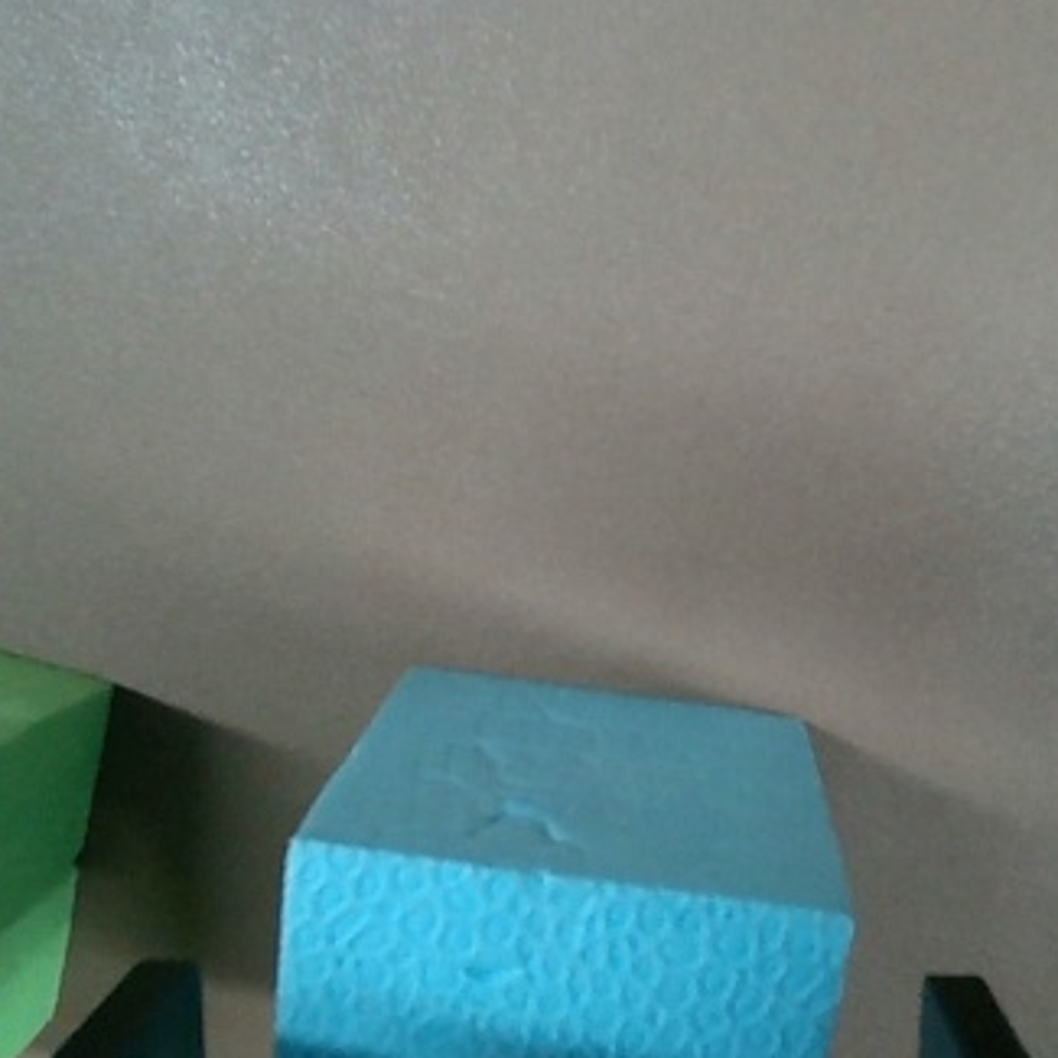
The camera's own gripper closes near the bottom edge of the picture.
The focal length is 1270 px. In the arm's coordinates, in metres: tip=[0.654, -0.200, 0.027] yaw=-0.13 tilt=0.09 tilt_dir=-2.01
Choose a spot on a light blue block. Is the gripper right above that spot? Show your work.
Light blue block: at (555, 1040)
Spot straight below the gripper: (562, 1040)
Error right in the picture ≈ 0.002 m
Error up in the picture ≈ 0.017 m
Picture right, in the arm's axes = (cos(yaw), sin(yaw)) = (cos(-0.13), sin(-0.13)) = (0.992, -0.130)
Picture up, in the arm's axes = (-sin(yaw), cos(yaw)) = (0.130, 0.992)
Move = error right × picture right + error up × picture up = 0.002 × (0.992, -0.130) + 0.017 × (0.130, 0.992) = (0.004, 0.017) m
Target = tip + move = (0.654, -0.200) + (0.004, 0.017) = (0.658, -0.183) m
Distance to move = √(0.004² + 0.017²) = 0.017 m
Lined up (within 0.02 m)? 0.017 < 0.02, so yes
